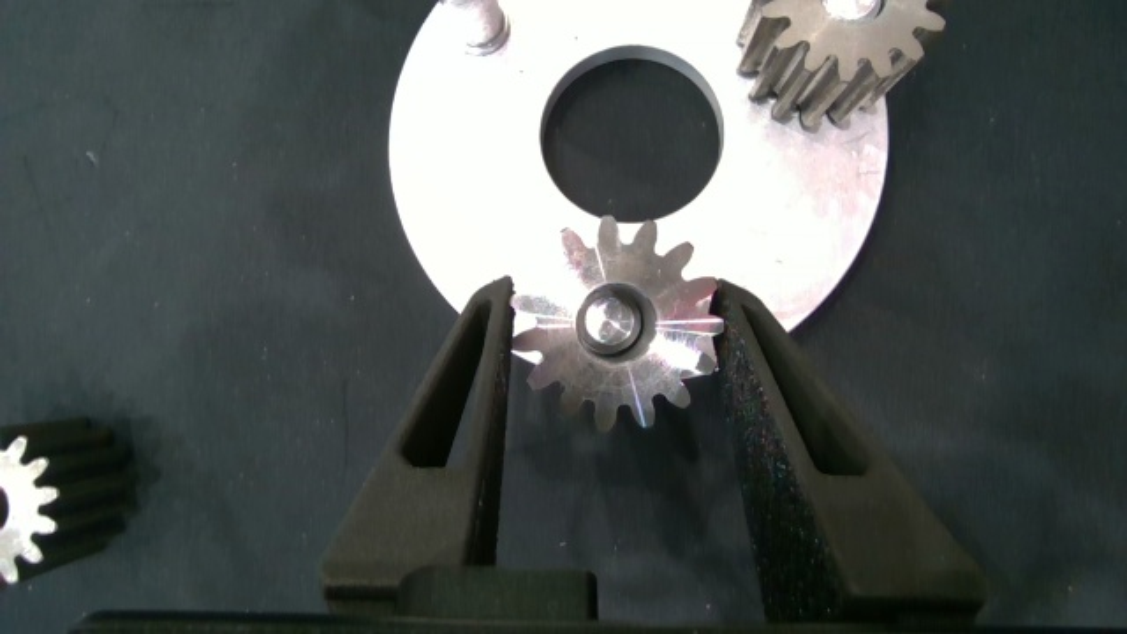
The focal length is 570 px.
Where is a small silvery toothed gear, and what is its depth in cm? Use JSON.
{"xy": [67, 481], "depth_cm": 14.9}
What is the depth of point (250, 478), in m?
0.16
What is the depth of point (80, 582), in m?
0.17
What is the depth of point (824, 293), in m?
0.15
